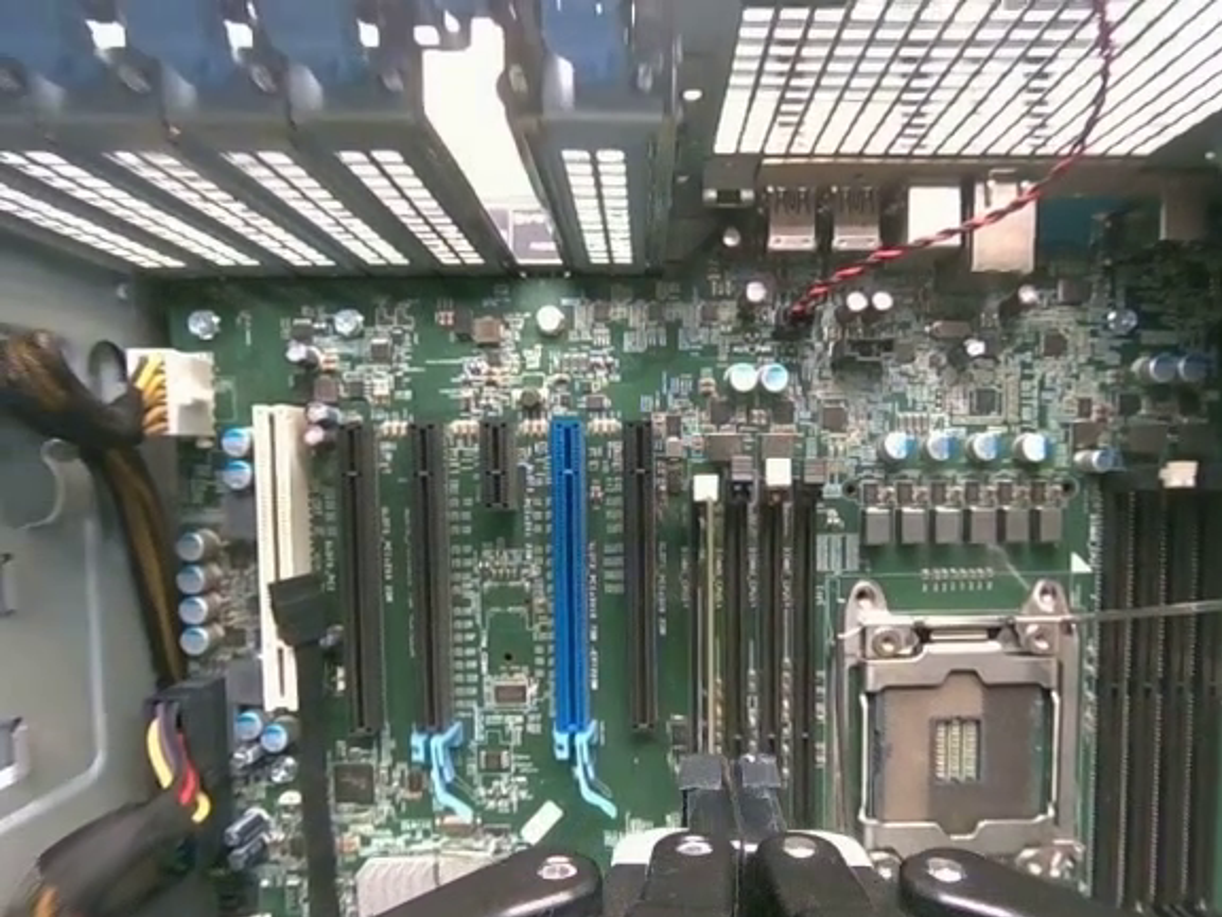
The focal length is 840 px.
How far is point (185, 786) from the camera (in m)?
0.206
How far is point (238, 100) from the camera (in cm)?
13.5
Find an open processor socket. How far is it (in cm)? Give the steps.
Pixel: (955, 744)
Endpoints: (860, 728), (1076, 728)
Size in the image = 1076 - 860 = 216 px
Physical size ≈ 6.8 cm
Depth = focal length × physical size / size in the image = 840 × 6.8 / 216 = 26.4 cm
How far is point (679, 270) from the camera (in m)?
0.247
